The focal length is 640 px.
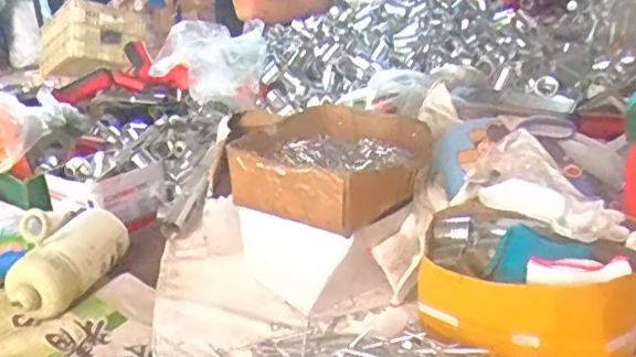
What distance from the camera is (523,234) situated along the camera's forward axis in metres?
0.514

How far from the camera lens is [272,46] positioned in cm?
109.9

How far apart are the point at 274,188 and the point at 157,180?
30.4cm

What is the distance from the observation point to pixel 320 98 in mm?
946

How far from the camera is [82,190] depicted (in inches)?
31.96

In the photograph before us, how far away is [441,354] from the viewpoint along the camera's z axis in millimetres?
486

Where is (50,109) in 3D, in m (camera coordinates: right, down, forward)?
(-0.404, -0.104, 0.971)

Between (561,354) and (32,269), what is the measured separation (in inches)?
19.08

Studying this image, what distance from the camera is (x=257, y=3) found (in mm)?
1748

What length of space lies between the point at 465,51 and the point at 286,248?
502mm

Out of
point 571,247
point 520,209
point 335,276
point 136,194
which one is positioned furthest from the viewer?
point 136,194

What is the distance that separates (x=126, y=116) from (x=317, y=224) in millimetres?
563

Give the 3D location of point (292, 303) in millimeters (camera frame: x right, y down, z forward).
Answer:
(-26, 126, 649)

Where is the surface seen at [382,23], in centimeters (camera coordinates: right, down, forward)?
(10.3, -24.8, 102.9)

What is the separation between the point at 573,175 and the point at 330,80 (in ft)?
1.350

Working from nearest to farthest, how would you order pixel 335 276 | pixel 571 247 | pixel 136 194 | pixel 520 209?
pixel 571 247 → pixel 520 209 → pixel 335 276 → pixel 136 194

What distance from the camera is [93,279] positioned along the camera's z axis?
0.669m

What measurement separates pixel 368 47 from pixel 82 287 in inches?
22.13

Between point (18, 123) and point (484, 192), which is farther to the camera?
point (18, 123)

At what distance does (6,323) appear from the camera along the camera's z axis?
0.646m

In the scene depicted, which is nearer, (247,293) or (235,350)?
(235,350)

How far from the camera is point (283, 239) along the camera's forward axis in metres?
0.656
